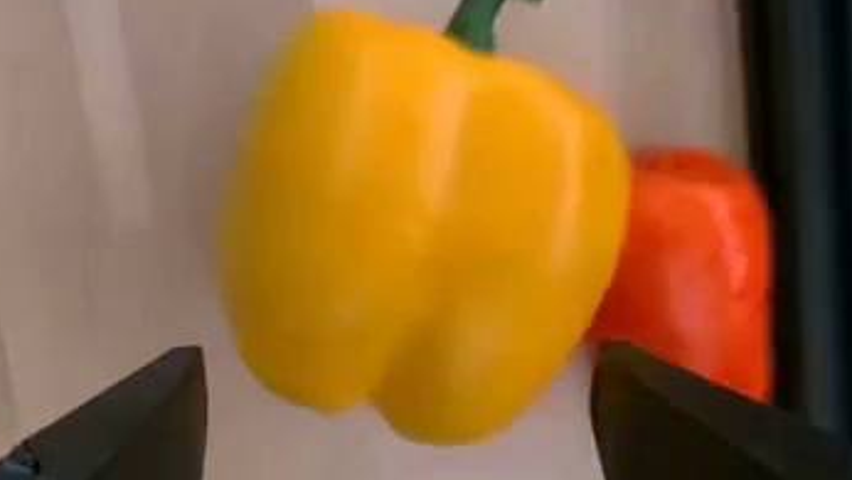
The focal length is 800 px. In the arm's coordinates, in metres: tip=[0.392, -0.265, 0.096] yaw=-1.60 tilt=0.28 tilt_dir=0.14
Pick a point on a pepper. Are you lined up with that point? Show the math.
Pepper: pixel (427, 259)
Going straight down, the gripper lands at: (382, 360)
Gap right in the picture ≈ 0.008 m
Gap up in the picture ≈ 0.017 m
Picture right, in the arm's axes = (cos(yaw), sin(yaw)) = (cos(-1.60), sin(-1.60)) = (-0.029, -1.000)
Picture up, in the arm's axes = (-sin(yaw), cos(yaw)) = (1.000, -0.029)
Move = gap right * picture right + gap up * picture up = 0.008 * (-0.029, -1.000) + 0.017 * (1.000, -0.029) = (0.017, -0.008) m
Goal = tip + move = (0.392, -0.265) + (0.017, -0.008) = (0.409, -0.273) m
Distance to move = sqrt(0.017^2 + (-0.008)^2) = 0.019 m
Lined up (within 0.02 m)? 0.019 < 0.02, so yes
